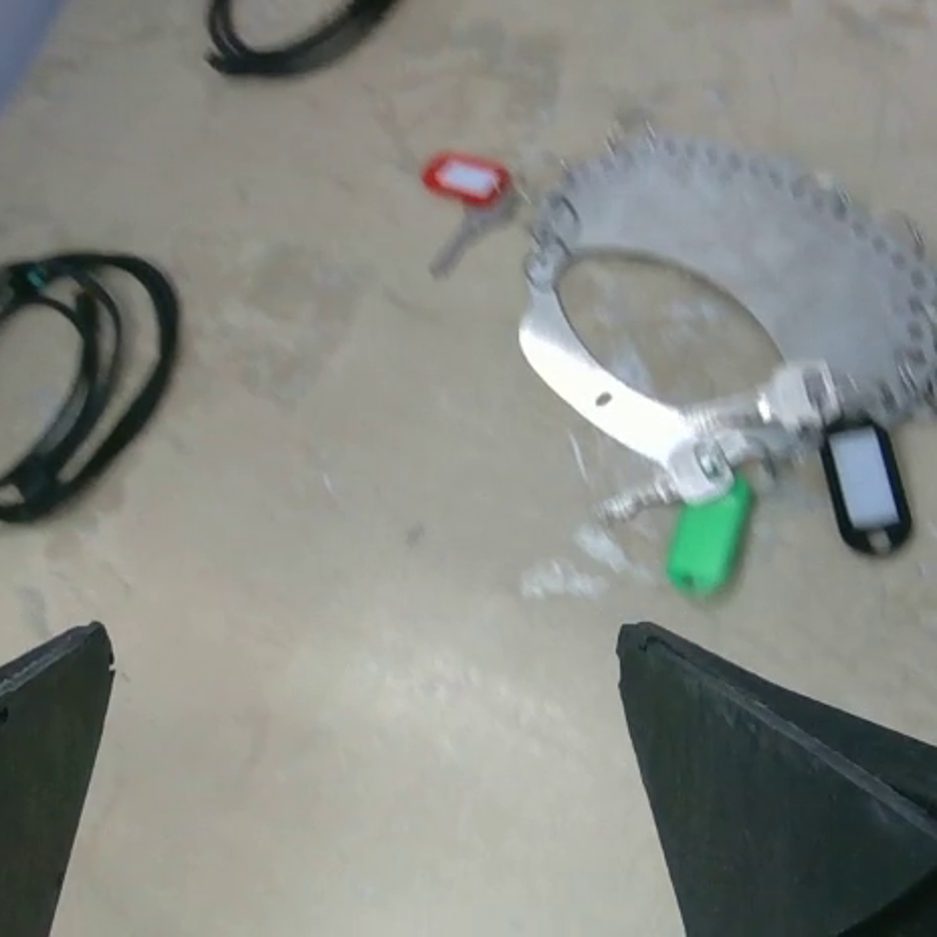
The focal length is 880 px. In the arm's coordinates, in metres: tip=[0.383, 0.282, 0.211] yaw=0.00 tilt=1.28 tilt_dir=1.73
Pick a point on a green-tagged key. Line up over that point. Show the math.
Green-tagged key: pixel (707, 542)
Going straight down, the gripper lands at: (625, 746)
Error right in the picture ≈ 0.039 m
Error up in the picture ≈ 0.065 m
Picture right, in the arm's axes = (cos(yaw), sin(yaw)) = (cos(0.00), sin(0.00)) = (1.000, 0.000)
Picture up, in the arm's axes = (-sin(yaw), cos(yaw)) = (0.000, 1.000)
Move = error right × picture right + error up × picture up = 0.039 × (1.000, 0.000) + 0.065 × (0.000, 1.000) = (0.039, 0.065) m
Target = tip + move = (0.383, 0.282) + (0.039, 0.065) = (0.422, 0.347) m
Length of the move = √(0.039² + 0.065²) = 0.076 m
Lined up before the move (within 0.02 m)? 0.076 ≥ 0.02, so no
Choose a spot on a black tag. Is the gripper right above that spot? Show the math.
Black tag: pixel (861, 471)
Going straight down, the gripper lands at: (625, 746)
Error right in the picture ≈ 0.091 m
Error up in the picture ≈ 0.081 m
Picture right, in the arm's axes = (cos(yaw), sin(yaw)) = (cos(0.00), sin(0.00)) = (1.000, 0.000)
Picture up, in the arm's axes = (-sin(yaw), cos(yaw)) = (0.000, 1.000)
Move = error right × picture right + error up × picture up = 0.091 × (1.000, 0.000) + 0.081 × (0.000, 1.000) = (0.091, 0.081) m
Target = tip + move = (0.383, 0.282) + (0.091, 0.081) = (0.474, 0.363) m
Length of the move = √(0.091² + 0.081²) = 0.122 m
Lined up (within 0.02 m)? 0.122 ≥ 0.02, so no
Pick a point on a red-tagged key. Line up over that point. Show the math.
Red-tagged key: pixel (469, 178)
Going straight down, the gripper lands at: (625, 746)
Error right in the picture ≈ -0.040 m
Error up in the picture ≈ 0.260 m
Picture right, in the arm's axes = (cos(yaw), sin(yaw)) = (cos(0.00), sin(0.00)) = (1.000, 0.000)
Picture up, in the arm's axes = (-sin(yaw), cos(yaw)) = (0.000, 1.000)
Move = error right × picture right + error up × picture up = -0.040 × (1.000, 0.000) + 0.260 × (0.000, 1.000) = (-0.040, 0.260) m
Target = tip + move = (0.383, 0.282) + (-0.040, 0.260) = (0.343, 0.542) m
Length of the move = √((-0.040)² + 0.260²) = 0.263 m
Lined up before the move (within 0.02 m)? 0.263 ≥ 0.02, so no
